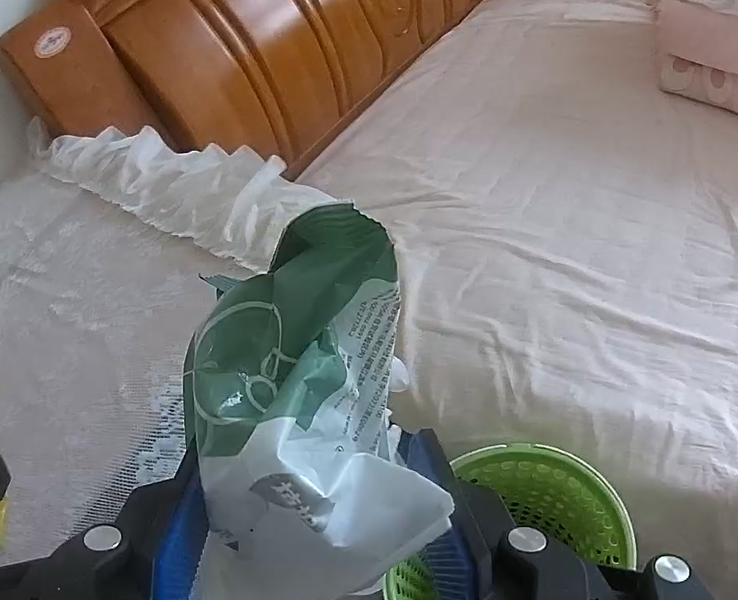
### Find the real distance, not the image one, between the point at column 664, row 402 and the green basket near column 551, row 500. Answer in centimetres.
Somewhere around 18.5 cm.

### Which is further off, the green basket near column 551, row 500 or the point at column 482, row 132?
The point at column 482, row 132, I'd say.

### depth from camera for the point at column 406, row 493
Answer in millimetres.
It's 87 mm away.

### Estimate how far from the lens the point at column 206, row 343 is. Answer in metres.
Depth: 0.110 m.

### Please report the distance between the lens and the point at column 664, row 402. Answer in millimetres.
Estimated at 534 mm.

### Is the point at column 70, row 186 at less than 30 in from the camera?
yes

